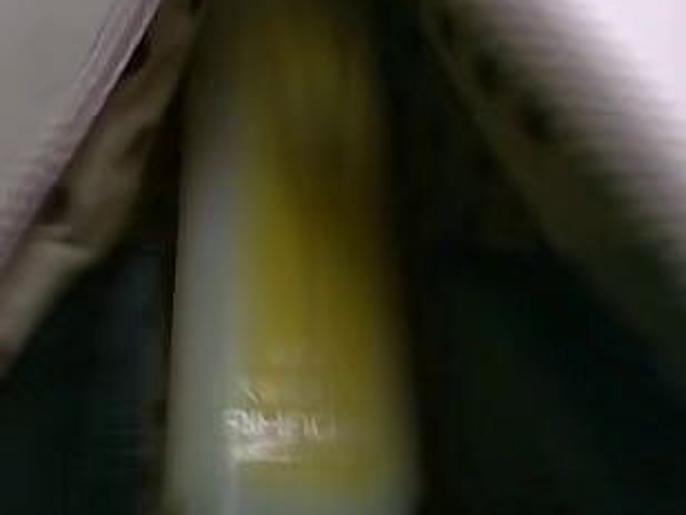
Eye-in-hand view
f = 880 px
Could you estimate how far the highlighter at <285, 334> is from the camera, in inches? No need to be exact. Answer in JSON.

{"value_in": 4}

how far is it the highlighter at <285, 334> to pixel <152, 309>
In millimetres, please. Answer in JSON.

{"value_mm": 14}

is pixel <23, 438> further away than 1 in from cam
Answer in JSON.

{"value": true}

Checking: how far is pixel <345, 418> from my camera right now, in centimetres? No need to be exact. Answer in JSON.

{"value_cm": 9}

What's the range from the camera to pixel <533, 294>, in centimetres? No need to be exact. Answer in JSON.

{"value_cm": 9}

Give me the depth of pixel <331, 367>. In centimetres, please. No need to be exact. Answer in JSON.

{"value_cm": 9}

